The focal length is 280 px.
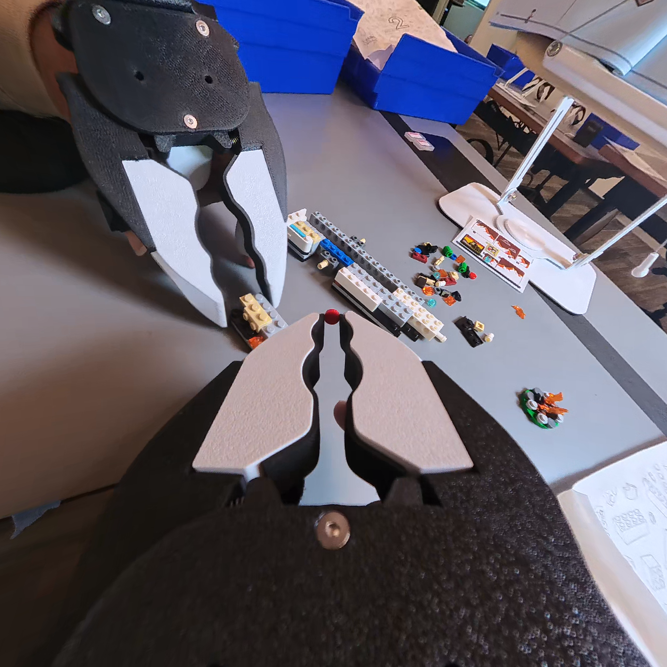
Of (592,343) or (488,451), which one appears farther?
(592,343)

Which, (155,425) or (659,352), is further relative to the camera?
(659,352)

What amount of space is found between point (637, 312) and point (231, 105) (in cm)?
53.9

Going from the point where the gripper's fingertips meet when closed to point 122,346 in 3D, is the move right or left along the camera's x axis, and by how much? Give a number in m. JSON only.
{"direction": "left", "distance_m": 0.118}

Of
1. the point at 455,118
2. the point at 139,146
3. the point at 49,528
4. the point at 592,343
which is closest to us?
the point at 49,528

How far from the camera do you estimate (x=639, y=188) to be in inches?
44.90

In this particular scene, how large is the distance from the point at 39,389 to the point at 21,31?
174 millimetres

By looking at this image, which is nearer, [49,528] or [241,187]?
[49,528]

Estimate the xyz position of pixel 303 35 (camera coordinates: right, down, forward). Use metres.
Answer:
(-0.039, -0.386, 0.363)

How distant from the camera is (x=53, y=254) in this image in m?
0.17

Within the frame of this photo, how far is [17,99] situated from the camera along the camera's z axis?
170 millimetres

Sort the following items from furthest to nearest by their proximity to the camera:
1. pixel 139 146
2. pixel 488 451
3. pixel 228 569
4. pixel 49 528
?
pixel 139 146, pixel 49 528, pixel 488 451, pixel 228 569

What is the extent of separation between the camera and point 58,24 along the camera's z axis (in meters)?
0.11

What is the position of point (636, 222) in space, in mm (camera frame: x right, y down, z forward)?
(317, -116, 292)

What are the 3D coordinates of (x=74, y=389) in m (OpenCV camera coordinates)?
(-0.128, 0.028, 0.138)

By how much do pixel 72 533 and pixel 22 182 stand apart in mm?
219

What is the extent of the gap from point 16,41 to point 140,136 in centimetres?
8.2

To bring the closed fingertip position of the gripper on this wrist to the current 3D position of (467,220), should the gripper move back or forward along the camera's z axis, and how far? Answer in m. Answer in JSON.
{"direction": "forward", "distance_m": 0.222}

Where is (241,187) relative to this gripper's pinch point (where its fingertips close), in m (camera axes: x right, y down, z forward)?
(-0.052, -0.074, 0.013)

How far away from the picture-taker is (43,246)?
0.567ft

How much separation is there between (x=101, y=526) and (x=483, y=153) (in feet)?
8.09

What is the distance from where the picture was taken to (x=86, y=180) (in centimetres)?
21.1

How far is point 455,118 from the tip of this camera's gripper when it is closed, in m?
0.69

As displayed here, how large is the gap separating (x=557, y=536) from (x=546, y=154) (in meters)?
1.94

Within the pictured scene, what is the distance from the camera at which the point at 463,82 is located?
523mm

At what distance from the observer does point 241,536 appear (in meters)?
0.05

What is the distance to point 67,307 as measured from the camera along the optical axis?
158 mm
